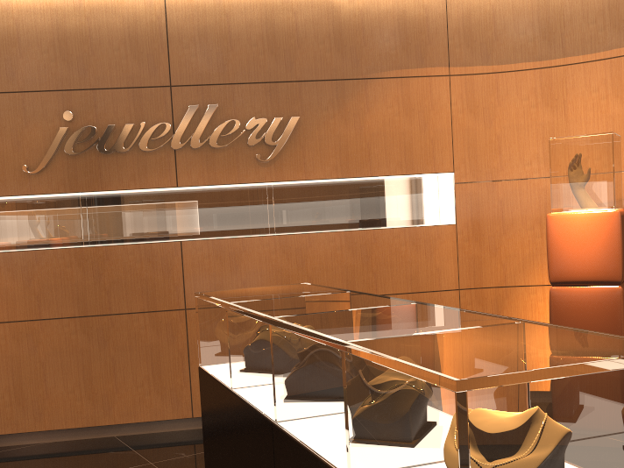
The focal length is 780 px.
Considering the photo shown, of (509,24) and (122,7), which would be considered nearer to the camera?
(122,7)

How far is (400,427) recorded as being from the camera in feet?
5.79

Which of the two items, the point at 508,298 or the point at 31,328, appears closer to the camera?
the point at 31,328

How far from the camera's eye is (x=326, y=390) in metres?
2.20

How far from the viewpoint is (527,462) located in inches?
62.4

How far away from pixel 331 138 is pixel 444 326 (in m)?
3.86

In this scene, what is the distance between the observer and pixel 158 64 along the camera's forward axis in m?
5.75

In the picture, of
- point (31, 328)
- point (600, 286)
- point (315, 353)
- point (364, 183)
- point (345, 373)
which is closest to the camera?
point (345, 373)

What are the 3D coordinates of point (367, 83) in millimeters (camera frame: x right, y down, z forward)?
(422, -1145, 6019)

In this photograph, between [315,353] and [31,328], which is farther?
[31,328]

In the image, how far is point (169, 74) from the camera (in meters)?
5.77

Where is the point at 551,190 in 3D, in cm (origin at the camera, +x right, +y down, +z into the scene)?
(160, -29, 532)

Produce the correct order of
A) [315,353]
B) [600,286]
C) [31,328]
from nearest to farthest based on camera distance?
[315,353] < [600,286] < [31,328]

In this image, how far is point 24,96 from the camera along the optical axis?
18.3 feet

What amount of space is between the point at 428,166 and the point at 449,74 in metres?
0.73

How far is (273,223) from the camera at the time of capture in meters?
5.91

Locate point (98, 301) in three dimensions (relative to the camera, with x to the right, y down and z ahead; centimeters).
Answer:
(-158, 50, 569)

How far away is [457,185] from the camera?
6.15m

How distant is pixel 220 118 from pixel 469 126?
1.93m

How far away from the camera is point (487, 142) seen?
20.2 ft

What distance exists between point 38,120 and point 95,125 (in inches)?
16.0

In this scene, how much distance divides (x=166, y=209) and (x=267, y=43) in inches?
57.2

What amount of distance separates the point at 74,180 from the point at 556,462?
15.4 ft
